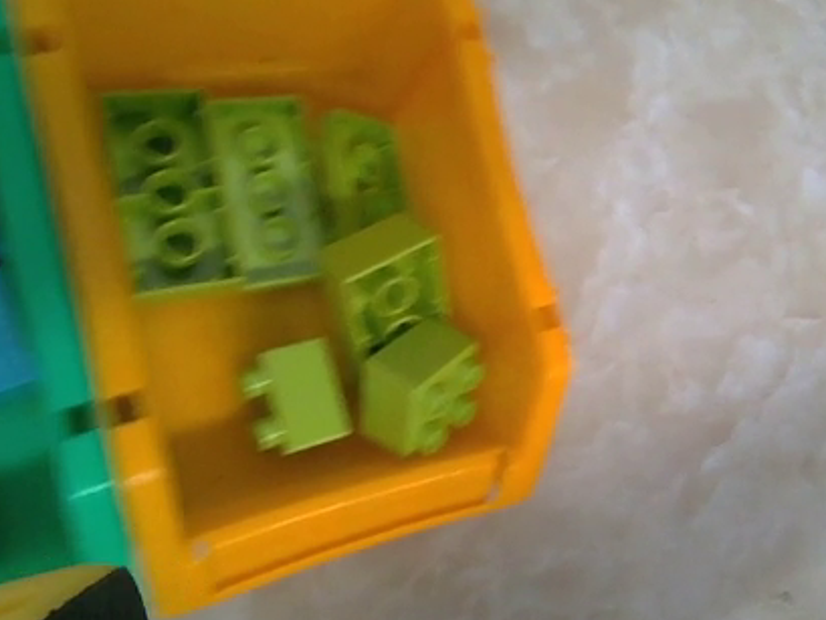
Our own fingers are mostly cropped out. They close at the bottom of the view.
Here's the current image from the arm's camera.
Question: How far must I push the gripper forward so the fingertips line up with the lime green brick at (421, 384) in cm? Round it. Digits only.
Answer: 13

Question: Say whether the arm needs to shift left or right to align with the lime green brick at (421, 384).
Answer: left

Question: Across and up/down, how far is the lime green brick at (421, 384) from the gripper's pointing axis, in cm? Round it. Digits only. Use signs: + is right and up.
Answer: (-3, -5)

